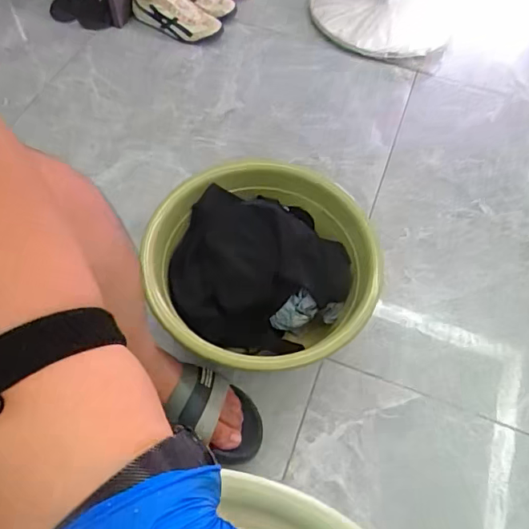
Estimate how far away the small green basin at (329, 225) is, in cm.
82.0
